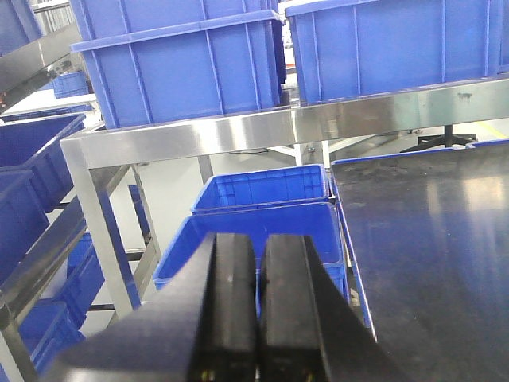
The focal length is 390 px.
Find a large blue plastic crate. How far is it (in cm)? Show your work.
Pixel: (368, 47)
Opposite edges: (295, 54), (502, 26)
Apparent span = √((502 − 295)² + (54 − 26)²) = 209 px
Physical span ≈ 32.0 cm
Depth = focal length × physical span / apparent span = 390 × 32.0 / 209 = 59.7 cm
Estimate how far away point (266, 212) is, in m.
1.154
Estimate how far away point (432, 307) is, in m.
0.326
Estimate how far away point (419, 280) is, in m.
0.360
